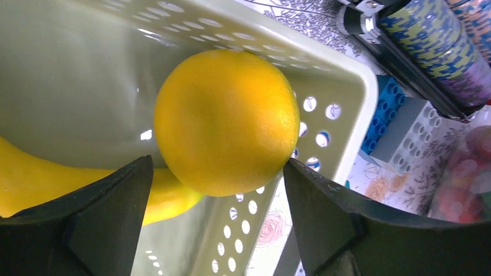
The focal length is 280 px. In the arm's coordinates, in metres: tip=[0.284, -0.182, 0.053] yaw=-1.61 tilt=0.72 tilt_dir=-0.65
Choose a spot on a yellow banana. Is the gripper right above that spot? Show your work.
Yellow banana: pixel (3, 181)
Spot straight below the gripper: (216, 163)
Offset right in the image ≈ -0.094 m
Offset up in the image ≈ 0.007 m, after correcting for the viewing angle (in raw pixels, the point is below the landing spot)
Image right, in the arm's axes = (cos(yaw), sin(yaw)) = (cos(-1.61), sin(-1.61)) = (-0.039, -0.999)
Image up, in the arm's axes = (-sin(yaw), cos(yaw)) = (0.999, -0.039)
Move = offset right × image right + offset up × image up = -0.094 × (-0.039, -0.999) + 0.007 × (0.999, -0.039) = (0.011, 0.094) m
Target = tip + move = (0.284, -0.182) + (0.011, 0.094) = (0.295, -0.088) m
Length of the move = √(0.011² + 0.094²) = 0.095 m
Lined up (within 0.02 m)? 0.095 ≥ 0.02, so no
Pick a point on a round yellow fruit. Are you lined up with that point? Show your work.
Round yellow fruit: pixel (226, 114)
Spot straight below the gripper: (216, 163)
Offset right in the image ≈ -0.005 m, after correcting for the viewing angle (in raw pixels, the point is right of the landing spot)
Offset up in the image ≈ 0.033 m
Image right, in the arm's axes = (cos(yaw), sin(yaw)) = (cos(-1.61), sin(-1.61)) = (-0.039, -0.999)
Image up, in the arm's axes = (-sin(yaw), cos(yaw)) = (0.999, -0.039)
Move = offset right × image right + offset up × image up = -0.005 × (-0.039, -0.999) + 0.033 × (0.999, -0.039) = (0.033, 0.004) m
Target = tip + move = (0.284, -0.182) + (0.033, 0.004) = (0.317, -0.178) m
Length of the move = √(0.033² + 0.004²) = 0.033 m
Lined up (within 0.02 m)? 0.033 ≥ 0.02, so no
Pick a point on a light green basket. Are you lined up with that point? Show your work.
Light green basket: pixel (71, 40)
Spot straight below the gripper: (216, 163)
Offset right in the image ≈ -0.063 m
Offset up in the image ≈ 0.064 m
Image right, in the arm's axes = (cos(yaw), sin(yaw)) = (cos(-1.61), sin(-1.61)) = (-0.039, -0.999)
Image up, in the arm's axes = (-sin(yaw), cos(yaw)) = (0.999, -0.039)
Move = offset right × image right + offset up × image up = -0.063 × (-0.039, -0.999) + 0.064 × (0.999, -0.039) = (0.066, 0.060) m
Target = tip + move = (0.284, -0.182) + (0.066, 0.060) = (0.350, -0.122) m
Length of the move = √(0.066² + 0.060²) = 0.089 m
Lined up (within 0.02 m)? 0.089 ≥ 0.02, so no
